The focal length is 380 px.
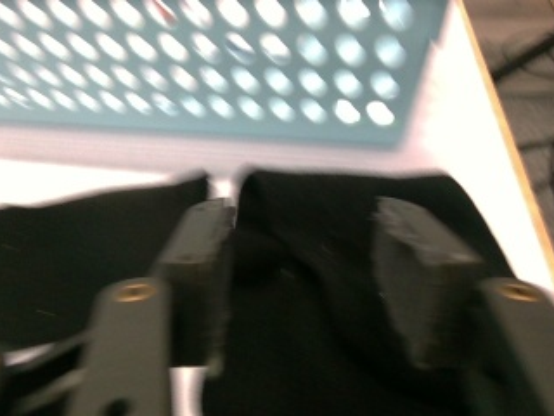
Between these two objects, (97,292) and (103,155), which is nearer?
(97,292)

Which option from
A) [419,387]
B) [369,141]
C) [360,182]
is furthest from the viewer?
[369,141]

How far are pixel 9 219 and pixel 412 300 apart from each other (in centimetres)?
18.0

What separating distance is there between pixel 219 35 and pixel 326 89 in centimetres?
5.0

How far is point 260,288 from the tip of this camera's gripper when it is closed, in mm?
34

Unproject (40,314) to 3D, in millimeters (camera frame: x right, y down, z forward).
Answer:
(-87, 39, 137)

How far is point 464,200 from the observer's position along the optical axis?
0.151 m

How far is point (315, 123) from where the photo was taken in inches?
7.10

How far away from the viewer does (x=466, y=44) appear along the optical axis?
23.7 centimetres

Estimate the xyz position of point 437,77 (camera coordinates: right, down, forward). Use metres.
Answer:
(0.093, -0.076, 0.219)

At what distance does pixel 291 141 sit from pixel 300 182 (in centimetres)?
4.2

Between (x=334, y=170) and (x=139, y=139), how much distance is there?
0.359 feet

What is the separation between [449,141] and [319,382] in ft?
0.451

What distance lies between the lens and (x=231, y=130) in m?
0.195

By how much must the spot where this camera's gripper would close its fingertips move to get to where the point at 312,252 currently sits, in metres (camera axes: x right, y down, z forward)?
(0.006, 0.010, 0.028)

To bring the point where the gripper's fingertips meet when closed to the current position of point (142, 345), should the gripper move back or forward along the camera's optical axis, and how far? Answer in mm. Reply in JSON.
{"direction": "back", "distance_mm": 58}

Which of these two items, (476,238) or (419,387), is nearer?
(419,387)

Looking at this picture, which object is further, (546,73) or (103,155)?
(546,73)

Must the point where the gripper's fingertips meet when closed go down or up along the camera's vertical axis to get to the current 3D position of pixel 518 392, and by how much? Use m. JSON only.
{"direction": "down", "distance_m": 0.019}

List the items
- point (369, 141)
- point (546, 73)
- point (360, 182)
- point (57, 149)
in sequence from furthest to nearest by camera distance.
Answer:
1. point (546, 73)
2. point (57, 149)
3. point (369, 141)
4. point (360, 182)

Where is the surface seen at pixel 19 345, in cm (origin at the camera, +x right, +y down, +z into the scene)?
(-8.7, 4.7, 12.5)

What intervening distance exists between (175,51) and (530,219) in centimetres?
16.5

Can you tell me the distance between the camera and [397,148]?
7.25 inches

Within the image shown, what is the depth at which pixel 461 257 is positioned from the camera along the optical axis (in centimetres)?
6.9

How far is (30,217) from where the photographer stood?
172 millimetres

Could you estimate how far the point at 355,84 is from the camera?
0.159m

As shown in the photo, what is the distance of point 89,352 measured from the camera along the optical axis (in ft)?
0.174
